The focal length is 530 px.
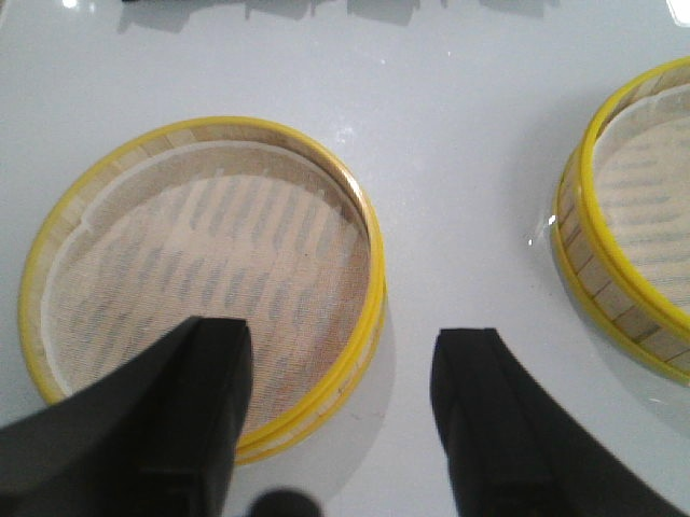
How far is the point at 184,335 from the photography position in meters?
0.10

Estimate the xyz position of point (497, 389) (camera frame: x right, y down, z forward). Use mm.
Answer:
(26, 27, 91)

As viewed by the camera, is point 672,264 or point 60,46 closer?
point 672,264

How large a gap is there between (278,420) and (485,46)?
350mm

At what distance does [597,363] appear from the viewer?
33.8 cm

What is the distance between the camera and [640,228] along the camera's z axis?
1.128 feet

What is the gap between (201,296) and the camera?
0.36 m

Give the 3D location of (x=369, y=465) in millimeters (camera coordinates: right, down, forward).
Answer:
(14, 141, 323)

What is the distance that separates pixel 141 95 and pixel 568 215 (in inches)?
14.08

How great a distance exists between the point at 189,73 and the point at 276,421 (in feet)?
1.05

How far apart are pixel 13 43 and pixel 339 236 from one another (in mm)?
379

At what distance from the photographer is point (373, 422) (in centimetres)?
33.6

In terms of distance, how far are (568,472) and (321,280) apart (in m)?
0.29

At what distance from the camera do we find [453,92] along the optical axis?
0.44 metres

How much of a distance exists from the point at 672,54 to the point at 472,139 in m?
0.18

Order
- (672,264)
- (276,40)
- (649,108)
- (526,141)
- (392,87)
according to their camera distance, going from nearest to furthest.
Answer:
1. (672,264)
2. (649,108)
3. (526,141)
4. (392,87)
5. (276,40)

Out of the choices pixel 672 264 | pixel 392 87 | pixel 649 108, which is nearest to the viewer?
pixel 672 264

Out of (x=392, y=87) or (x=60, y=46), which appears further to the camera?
(x=60, y=46)

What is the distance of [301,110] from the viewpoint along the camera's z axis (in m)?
0.44

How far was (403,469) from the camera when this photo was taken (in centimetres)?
32.1

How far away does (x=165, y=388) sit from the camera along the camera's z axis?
0.297 ft

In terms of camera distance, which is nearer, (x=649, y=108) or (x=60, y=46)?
(x=649, y=108)

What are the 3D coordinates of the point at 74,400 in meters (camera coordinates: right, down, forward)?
(-0.040, 0.025, 0.080)
